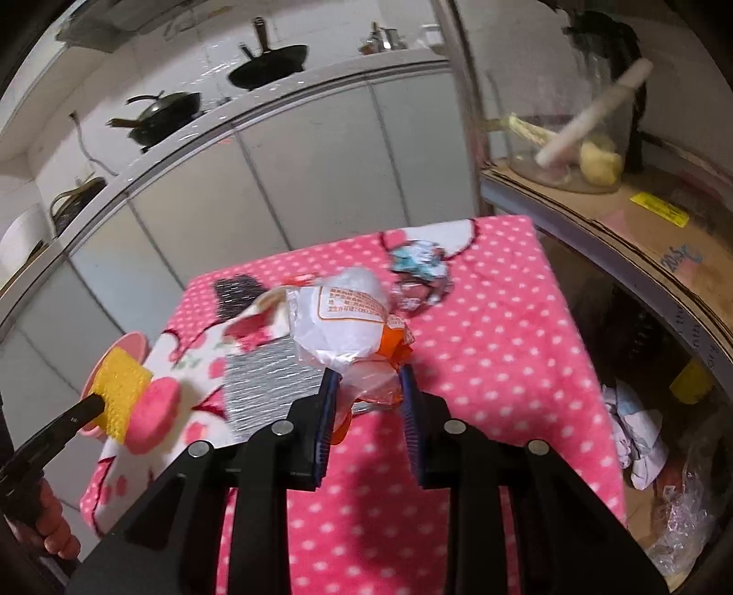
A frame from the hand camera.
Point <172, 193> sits 63 cm from the camera.
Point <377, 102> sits 66 cm from the camera.
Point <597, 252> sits 23 cm from the camera.
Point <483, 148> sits 36 cm from the camera.
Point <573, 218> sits 24 cm from the camera.
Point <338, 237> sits 89 cm from the camera.
